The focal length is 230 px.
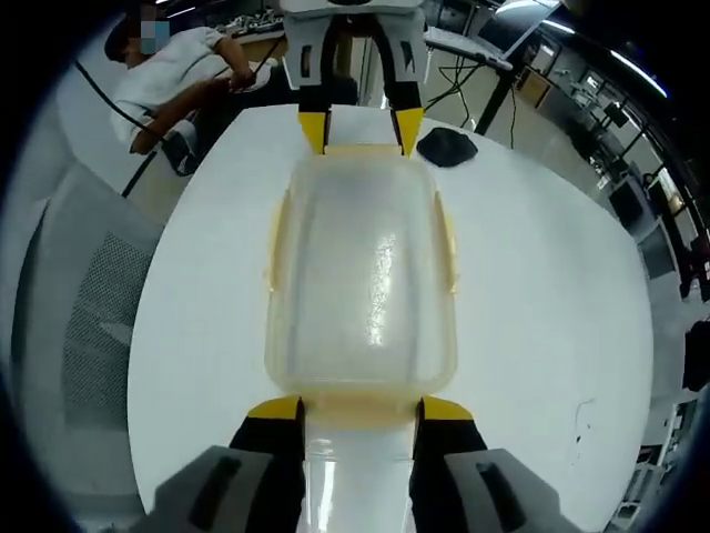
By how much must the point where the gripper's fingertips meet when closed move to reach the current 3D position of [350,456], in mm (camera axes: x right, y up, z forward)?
(-17, -94, 33)

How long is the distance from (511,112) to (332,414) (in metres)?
3.111

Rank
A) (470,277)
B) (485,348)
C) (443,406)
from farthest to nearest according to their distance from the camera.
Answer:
(470,277)
(485,348)
(443,406)

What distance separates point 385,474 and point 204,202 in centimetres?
35.5

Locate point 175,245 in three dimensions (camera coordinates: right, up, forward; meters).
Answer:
(-0.213, 0.044, 0.214)

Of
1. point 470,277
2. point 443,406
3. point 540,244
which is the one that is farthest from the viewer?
point 540,244

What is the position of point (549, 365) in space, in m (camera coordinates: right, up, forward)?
(0.230, -0.099, 0.195)

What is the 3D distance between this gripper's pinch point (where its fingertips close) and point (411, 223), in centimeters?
9.9

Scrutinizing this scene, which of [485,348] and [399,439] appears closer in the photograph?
[399,439]

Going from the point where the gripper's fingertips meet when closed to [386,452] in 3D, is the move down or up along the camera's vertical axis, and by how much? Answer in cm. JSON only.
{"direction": "down", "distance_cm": 9.2}

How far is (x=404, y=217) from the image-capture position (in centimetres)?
14.8

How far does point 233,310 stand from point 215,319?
0.021m

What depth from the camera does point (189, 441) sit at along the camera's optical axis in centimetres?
14.6

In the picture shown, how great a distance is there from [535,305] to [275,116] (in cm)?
47.2

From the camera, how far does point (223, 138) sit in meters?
0.281

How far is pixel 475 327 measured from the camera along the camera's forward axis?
20.6cm

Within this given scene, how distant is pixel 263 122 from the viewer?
0.295m

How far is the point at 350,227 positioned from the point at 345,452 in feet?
0.593

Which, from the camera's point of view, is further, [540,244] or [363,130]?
[363,130]

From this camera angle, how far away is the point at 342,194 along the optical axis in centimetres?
15.2

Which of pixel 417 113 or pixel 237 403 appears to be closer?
pixel 417 113

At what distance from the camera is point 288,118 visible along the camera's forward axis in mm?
299

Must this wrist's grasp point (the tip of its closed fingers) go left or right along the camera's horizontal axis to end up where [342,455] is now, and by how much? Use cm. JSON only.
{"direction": "left", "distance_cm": 2.3}

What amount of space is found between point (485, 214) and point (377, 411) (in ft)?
0.854

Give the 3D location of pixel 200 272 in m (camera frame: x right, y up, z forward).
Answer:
(-0.163, 0.011, 0.206)

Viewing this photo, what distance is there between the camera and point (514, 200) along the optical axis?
27.2 centimetres

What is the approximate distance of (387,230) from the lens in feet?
0.474
